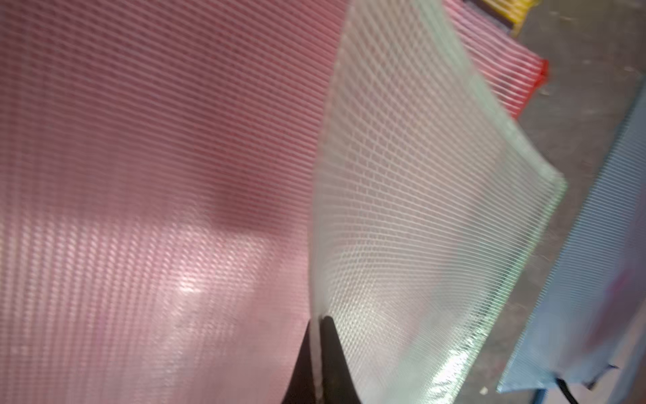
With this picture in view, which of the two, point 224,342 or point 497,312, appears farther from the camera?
point 497,312

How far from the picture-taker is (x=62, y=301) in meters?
0.092

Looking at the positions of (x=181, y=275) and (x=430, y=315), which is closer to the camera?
(x=181, y=275)

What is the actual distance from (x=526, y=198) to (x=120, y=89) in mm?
247

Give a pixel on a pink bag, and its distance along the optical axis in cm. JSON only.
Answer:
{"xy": [140, 175], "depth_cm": 9.1}

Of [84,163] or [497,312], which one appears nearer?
[84,163]

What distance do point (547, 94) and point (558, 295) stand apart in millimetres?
212

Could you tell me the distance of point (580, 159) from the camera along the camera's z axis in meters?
0.191

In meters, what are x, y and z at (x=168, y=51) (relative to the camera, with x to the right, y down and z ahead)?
(-0.056, -0.051, 0.083)

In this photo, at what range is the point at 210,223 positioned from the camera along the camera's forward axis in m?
0.105

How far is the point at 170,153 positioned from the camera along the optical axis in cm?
9.2

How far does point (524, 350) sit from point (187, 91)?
0.379 m

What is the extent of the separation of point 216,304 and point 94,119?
8.9 cm

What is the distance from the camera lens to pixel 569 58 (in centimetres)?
15.7

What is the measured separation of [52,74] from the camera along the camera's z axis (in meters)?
0.075

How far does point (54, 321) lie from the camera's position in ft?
0.302

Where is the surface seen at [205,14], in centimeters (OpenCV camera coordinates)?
(-4.3, -6.5, 8.4)

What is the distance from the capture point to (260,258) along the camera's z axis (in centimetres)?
11.8
